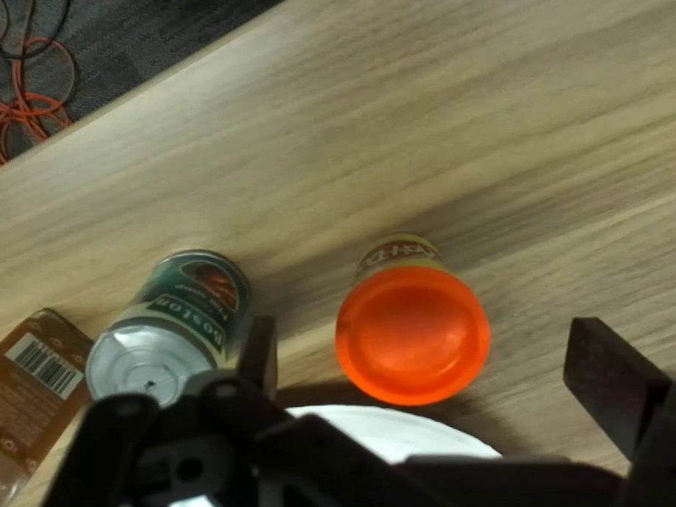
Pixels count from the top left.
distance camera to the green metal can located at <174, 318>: 18 cm.
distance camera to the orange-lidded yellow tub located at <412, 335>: 18 cm.
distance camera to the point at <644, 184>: 21 cm.
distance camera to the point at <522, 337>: 24 cm.
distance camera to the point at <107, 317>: 25 cm.
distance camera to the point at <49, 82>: 126 cm.
